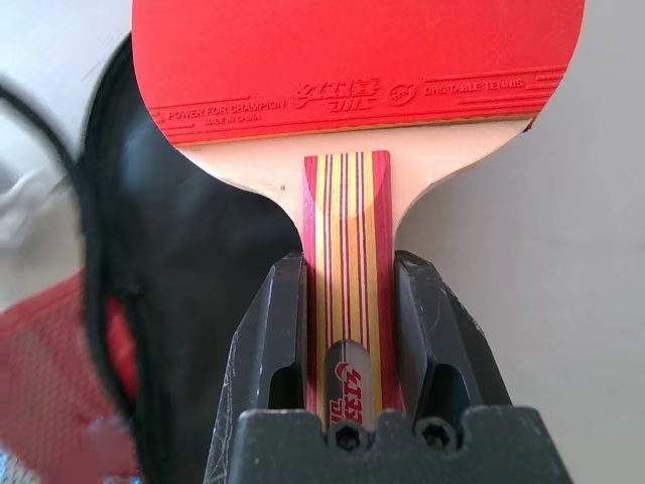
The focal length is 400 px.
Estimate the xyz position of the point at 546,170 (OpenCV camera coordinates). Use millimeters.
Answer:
(103, -32, 176)

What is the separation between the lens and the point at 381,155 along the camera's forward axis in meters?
0.114

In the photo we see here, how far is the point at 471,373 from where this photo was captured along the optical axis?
74 millimetres

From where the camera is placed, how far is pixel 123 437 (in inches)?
7.28

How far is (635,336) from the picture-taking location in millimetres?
151

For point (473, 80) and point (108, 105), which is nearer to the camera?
point (473, 80)

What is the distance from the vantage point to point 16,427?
19.2 centimetres

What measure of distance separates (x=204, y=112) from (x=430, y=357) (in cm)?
10.0

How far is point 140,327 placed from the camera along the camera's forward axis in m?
0.195

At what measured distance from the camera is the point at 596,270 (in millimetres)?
160

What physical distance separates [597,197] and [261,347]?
162 mm

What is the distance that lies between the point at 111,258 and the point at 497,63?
0.197m

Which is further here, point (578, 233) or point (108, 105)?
point (108, 105)

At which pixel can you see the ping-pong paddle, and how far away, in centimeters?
[353,71], 11.9 centimeters

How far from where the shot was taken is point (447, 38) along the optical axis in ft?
0.373

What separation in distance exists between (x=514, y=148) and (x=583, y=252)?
55 millimetres

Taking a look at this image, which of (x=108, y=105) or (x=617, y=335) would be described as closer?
(x=617, y=335)

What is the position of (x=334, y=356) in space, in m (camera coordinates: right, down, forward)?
(0.005, 0.031, 0.107)
